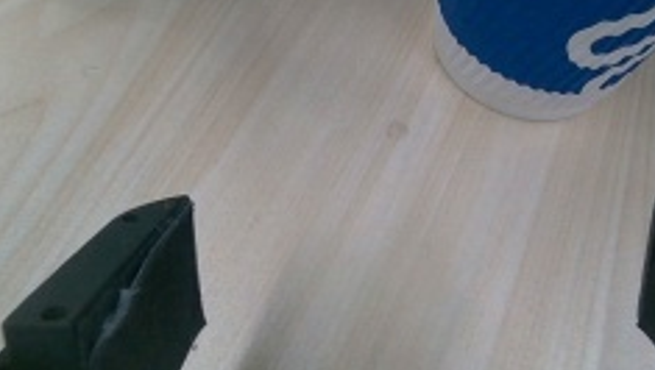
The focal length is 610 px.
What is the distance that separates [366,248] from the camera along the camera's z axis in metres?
0.149

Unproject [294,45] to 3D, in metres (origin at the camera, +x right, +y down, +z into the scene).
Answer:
(-0.009, -0.040, 0.177)

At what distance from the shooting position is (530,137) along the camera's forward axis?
0.168m

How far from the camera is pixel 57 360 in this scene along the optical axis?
0.065 meters

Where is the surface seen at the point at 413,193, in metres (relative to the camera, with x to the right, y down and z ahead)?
(0.023, 0.002, 0.157)

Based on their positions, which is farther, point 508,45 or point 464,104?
point 464,104

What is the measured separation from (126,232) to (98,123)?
84 millimetres

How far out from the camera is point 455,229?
0.153 meters

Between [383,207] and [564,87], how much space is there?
56 mm

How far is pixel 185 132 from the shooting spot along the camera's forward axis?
0.528 ft

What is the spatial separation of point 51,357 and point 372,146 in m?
0.110

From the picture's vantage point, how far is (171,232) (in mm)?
89

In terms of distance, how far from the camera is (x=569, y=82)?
0.151m

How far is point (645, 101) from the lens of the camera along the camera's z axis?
17.8 centimetres

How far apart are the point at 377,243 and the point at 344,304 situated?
1.8 cm

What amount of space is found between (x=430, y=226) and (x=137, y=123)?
0.080 metres

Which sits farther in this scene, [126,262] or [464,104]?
[464,104]

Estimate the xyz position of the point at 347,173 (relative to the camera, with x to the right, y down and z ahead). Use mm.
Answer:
(5, -3, 158)

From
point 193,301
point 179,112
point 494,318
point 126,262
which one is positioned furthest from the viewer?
point 179,112

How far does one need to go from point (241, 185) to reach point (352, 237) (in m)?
0.031

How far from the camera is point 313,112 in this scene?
16.7cm

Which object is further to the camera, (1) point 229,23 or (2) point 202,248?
(1) point 229,23

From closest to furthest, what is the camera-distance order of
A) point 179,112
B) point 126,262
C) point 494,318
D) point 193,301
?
point 126,262 < point 193,301 < point 494,318 < point 179,112
